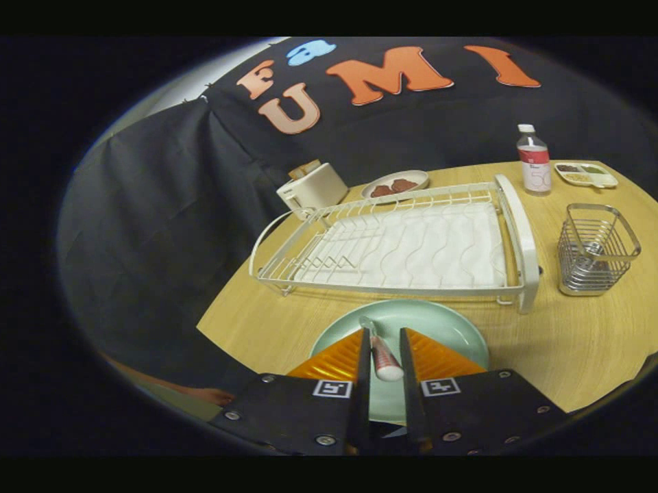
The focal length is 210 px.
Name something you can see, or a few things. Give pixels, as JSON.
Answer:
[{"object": "round wooden table", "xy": [588, 342]}]

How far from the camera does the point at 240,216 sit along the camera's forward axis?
1.04 metres

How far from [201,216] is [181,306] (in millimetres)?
430

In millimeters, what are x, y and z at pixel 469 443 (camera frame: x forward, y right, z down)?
(30, 40, 55)

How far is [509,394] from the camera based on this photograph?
43 millimetres

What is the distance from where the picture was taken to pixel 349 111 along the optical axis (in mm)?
614

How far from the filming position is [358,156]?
2.352 ft

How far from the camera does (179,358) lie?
28.78 inches

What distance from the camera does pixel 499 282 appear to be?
0.707ft

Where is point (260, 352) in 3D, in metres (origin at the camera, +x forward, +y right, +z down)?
(0.349, -0.135, 0.190)

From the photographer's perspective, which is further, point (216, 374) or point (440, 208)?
point (216, 374)

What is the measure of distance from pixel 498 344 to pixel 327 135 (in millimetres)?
787

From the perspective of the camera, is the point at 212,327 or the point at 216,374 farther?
the point at 216,374

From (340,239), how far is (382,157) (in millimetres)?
368

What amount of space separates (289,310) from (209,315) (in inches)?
15.96

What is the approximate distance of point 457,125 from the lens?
0.47 m

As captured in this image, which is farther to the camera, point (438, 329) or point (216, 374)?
point (216, 374)

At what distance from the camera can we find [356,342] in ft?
0.38
